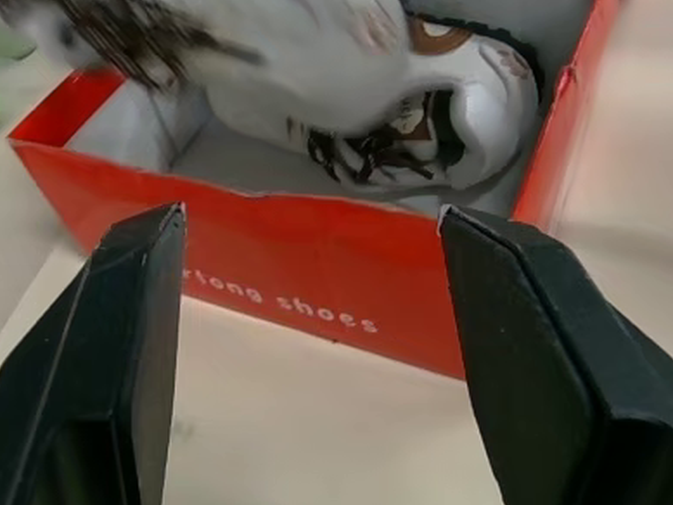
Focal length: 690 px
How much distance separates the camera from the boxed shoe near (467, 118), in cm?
About 25.3 cm
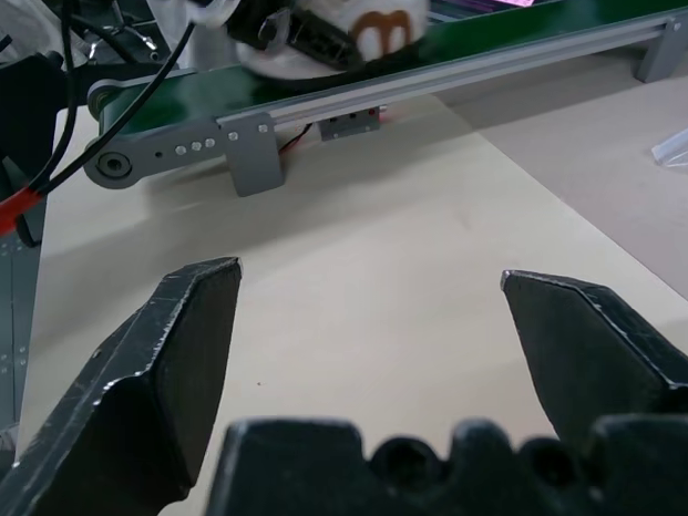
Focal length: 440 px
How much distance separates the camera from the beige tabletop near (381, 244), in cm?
About 32.0 cm
